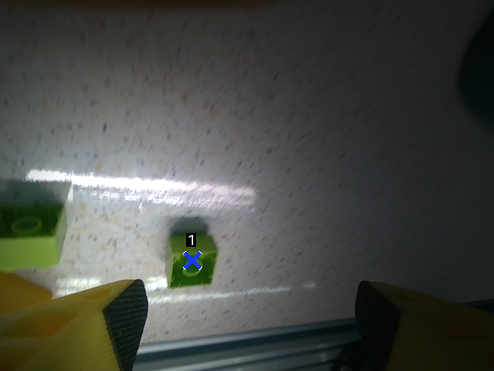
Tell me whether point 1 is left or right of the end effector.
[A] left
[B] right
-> A
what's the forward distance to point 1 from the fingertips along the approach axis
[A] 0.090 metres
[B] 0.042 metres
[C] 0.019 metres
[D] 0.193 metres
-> A
